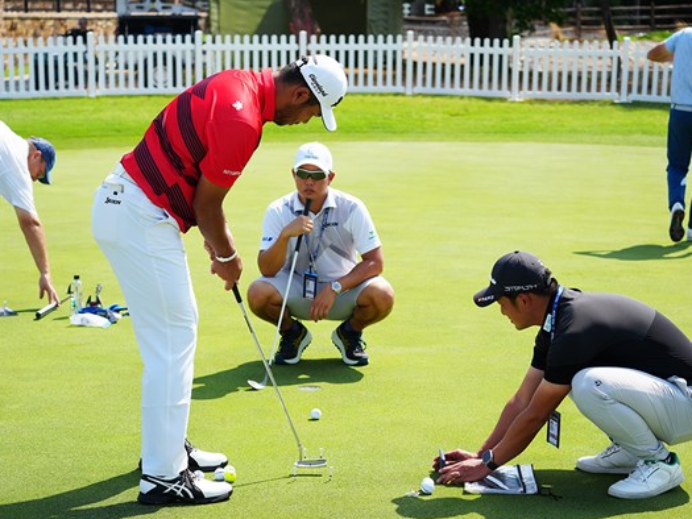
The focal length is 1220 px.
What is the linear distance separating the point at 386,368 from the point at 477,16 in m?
30.3

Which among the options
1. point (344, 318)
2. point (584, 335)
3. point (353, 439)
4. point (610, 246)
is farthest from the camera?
point (610, 246)

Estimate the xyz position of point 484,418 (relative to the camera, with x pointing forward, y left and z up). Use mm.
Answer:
(7013, -796, -914)

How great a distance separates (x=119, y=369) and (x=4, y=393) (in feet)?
2.74

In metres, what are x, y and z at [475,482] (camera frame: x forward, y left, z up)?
(5.86, -0.62, -1.07)

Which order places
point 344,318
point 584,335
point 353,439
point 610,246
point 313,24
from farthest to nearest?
point 313,24 > point 610,246 > point 344,318 > point 353,439 > point 584,335

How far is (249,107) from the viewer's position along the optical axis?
5.57 m

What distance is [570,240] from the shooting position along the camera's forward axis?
12565mm

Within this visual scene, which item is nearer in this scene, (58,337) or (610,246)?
(58,337)

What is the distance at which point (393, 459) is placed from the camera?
6.35m

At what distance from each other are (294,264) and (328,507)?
8.74 ft

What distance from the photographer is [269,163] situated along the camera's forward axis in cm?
1793

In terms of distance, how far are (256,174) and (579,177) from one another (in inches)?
176

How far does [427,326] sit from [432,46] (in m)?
19.1

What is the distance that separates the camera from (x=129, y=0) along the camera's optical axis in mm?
53151

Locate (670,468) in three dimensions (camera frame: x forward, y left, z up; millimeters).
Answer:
(5799, -1545, -995)

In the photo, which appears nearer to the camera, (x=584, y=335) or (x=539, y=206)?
(x=584, y=335)

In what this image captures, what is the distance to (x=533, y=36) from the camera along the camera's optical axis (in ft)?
191

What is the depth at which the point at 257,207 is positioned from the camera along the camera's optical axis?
1443 cm

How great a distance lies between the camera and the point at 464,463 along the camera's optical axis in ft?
19.4

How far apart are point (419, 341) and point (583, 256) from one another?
11.5 feet

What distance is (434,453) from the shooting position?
6.42 metres

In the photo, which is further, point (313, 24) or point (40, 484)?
point (313, 24)
